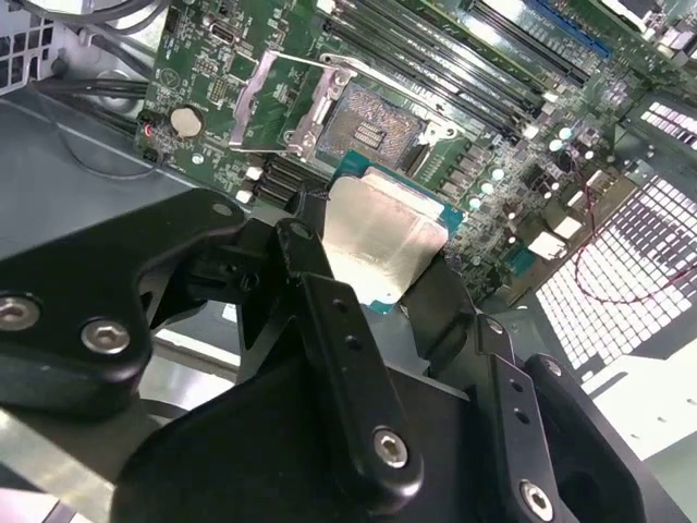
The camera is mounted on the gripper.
<question>What is the depth value of the surface at <415, 219>?</question>
<answer>0.139 m.</answer>
<question>Say which is more distant from the camera: the surface at <172, 272> or the surface at <545, 78>.</question>
<answer>The surface at <545, 78>.</answer>
<question>Which of the surface at <587, 86> and the surface at <429, 357> is the camera farther from?</question>
<answer>The surface at <587, 86>.</answer>
<question>what is distance of the surface at <655, 86> to the camera</question>
<answer>0.264 m.</answer>
<question>Estimate the camera's range to the surface at <138, 145>.</question>
<answer>0.303 m.</answer>
<question>How far off is the surface at <138, 145> from the surface at <545, 78>?</question>
<answer>0.277 m.</answer>
